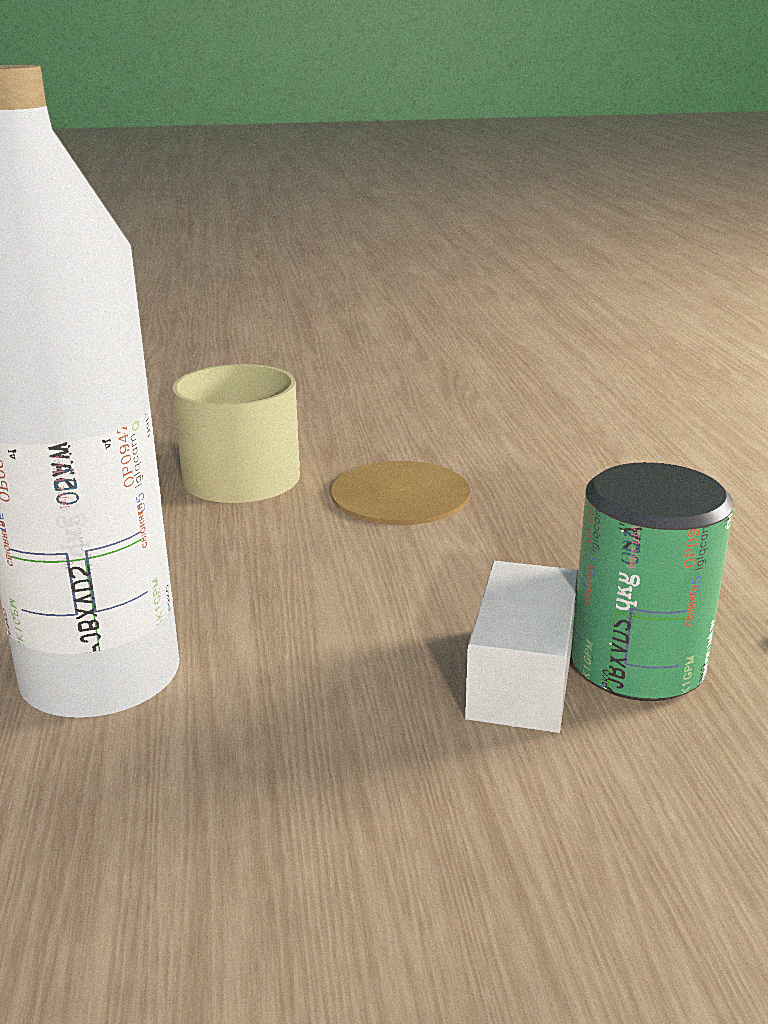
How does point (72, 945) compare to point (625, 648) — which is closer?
point (72, 945)

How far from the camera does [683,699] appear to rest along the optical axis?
1.794 feet

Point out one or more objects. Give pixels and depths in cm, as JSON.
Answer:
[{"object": "box", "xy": [522, 647], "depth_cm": 50.9}, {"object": "mug", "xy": [237, 434], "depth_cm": 74.1}]

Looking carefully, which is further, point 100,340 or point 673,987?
point 100,340

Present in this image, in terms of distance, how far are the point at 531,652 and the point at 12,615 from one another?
263 millimetres

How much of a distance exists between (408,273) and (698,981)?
113.1 cm

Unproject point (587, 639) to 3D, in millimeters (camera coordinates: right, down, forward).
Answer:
(109, 68, 548)

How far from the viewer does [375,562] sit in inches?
26.86

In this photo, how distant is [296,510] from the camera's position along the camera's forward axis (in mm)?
752

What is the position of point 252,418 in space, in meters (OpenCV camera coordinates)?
(-0.095, -0.067, 0.738)

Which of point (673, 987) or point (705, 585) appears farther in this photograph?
point (705, 585)

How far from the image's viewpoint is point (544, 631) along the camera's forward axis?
52.1cm

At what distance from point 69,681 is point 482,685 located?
21.2 cm

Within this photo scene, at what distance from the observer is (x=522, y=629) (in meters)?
0.52

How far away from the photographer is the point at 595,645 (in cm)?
54.3

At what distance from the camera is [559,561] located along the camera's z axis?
681mm

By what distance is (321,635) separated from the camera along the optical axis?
23.80 inches

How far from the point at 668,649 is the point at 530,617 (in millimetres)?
72
